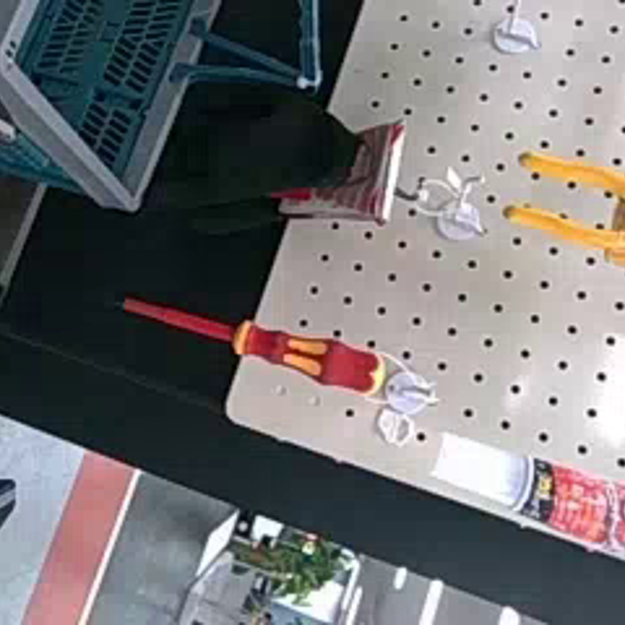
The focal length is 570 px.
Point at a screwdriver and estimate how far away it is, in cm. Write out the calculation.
Position in the image: (339, 365)
Opposite edges: (127, 299), (381, 378)
Size in pixels = sqrt((381 - 127)^2 + (378 - 299)^2) = 266 px
True size ≈ 18.5 cm
Depth = focal length * true size / size in pixels = 570 * 18.5 / 266 = 39.6 cm
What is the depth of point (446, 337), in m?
0.454
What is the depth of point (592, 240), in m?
0.364
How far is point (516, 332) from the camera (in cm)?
44.7
